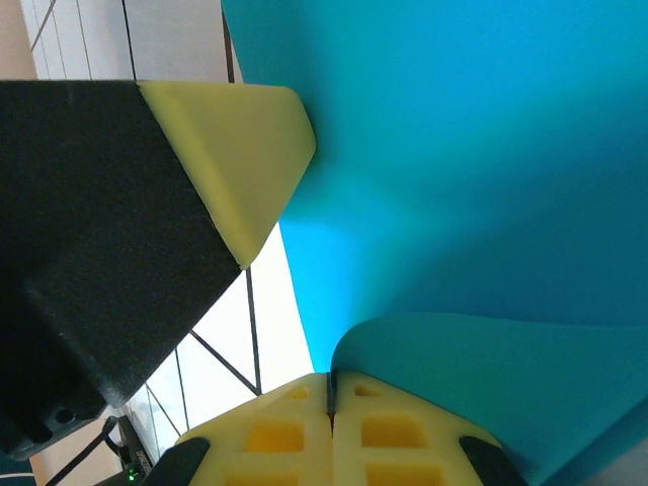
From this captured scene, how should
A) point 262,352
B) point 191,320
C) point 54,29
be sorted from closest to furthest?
1. point 191,320
2. point 262,352
3. point 54,29

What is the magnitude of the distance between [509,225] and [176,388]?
245 millimetres

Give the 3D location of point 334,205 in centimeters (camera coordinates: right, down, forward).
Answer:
(0.3, -1.0, 9.5)

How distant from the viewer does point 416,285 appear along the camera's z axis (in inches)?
3.14

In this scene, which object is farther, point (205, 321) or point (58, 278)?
point (205, 321)

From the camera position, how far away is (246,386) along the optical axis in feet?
0.528

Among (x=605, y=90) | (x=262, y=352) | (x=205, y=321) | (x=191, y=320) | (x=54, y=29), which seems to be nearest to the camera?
(x=605, y=90)

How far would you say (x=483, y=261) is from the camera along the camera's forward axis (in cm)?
6.7

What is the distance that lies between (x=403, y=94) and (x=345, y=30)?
20 millimetres

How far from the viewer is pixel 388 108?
7.6 centimetres

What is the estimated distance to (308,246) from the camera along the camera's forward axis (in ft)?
0.351

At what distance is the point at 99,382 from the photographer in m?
0.069

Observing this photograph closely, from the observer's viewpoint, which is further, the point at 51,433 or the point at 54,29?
the point at 54,29

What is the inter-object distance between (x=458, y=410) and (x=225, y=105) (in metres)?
0.068

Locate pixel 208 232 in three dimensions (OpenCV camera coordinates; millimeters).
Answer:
(-20, -3, 69)

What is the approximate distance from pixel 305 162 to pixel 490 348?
0.053 metres

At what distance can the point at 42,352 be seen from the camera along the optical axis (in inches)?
2.72

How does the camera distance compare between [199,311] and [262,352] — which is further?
[262,352]

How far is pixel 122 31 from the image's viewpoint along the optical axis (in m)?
0.194

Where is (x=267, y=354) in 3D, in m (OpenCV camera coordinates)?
(-0.019, 0.038, 0.140)

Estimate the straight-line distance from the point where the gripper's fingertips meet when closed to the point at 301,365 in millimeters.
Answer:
32

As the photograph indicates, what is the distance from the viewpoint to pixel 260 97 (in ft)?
0.255

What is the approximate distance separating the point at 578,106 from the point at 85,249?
0.073 m

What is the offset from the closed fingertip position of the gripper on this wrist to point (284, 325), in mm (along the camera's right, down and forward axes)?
(-15, -10, 33)

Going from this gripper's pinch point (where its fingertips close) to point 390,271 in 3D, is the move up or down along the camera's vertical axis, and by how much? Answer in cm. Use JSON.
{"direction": "up", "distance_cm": 2.9}

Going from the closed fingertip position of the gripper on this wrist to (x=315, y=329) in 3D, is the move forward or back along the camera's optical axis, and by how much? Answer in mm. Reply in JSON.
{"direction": "forward", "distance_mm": 20}

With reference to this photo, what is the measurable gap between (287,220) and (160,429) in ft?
0.950
